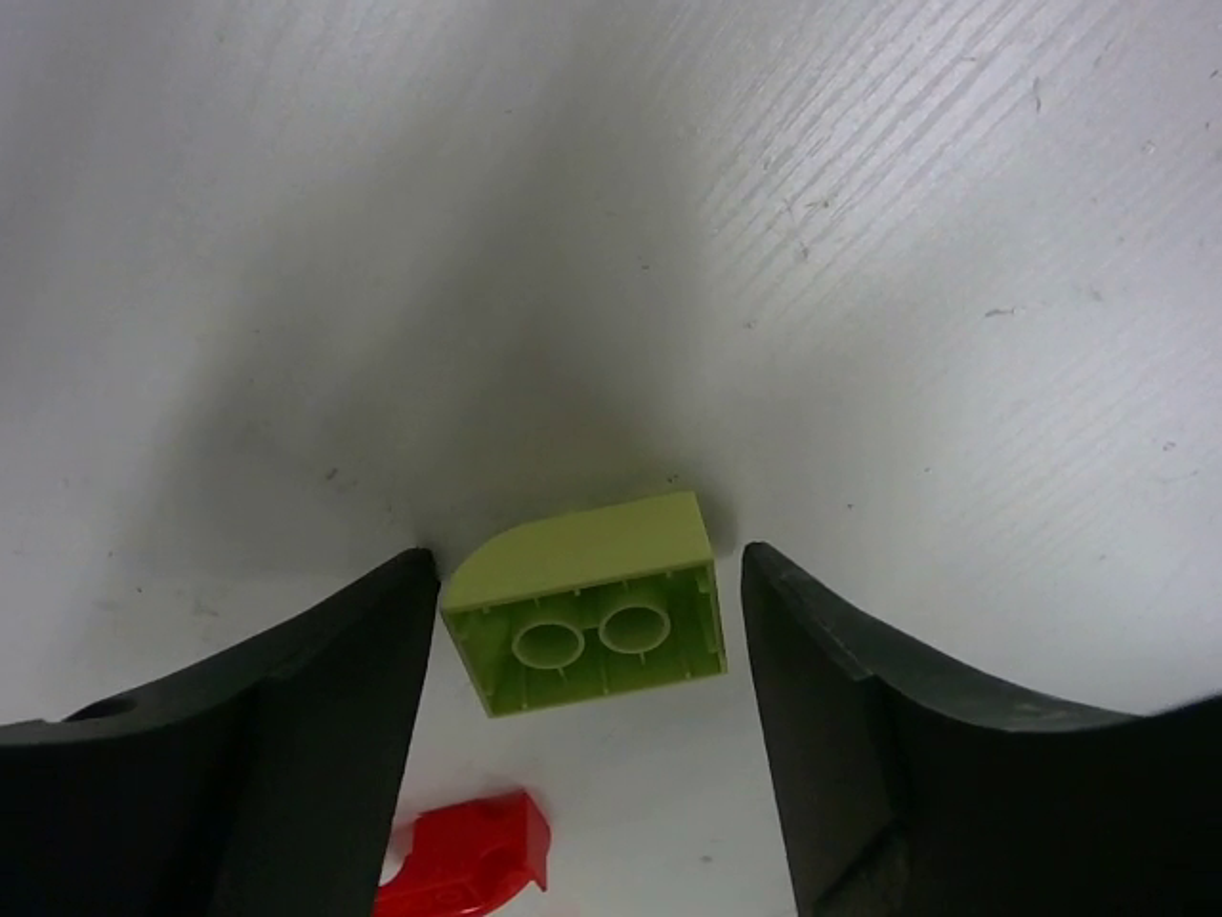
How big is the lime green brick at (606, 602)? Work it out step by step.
Real span ~ 4.6 cm
Edges: (451, 637), (715, 579)
Span in pixels = sqrt((715 - 451)**2 + (637 - 579)**2) = 270 px
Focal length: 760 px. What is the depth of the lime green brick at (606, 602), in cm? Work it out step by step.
Depth = focal length * real span / span in pixels = 760 * 4.6 / 270 = 12.9 cm
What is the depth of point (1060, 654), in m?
0.192
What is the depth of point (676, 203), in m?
0.116
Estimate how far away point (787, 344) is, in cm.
13.2
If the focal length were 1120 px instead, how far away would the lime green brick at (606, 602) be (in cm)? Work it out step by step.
Depth = focal length * real span / span in pixels = 1120 * 4.6 / 270 = 19.1 cm
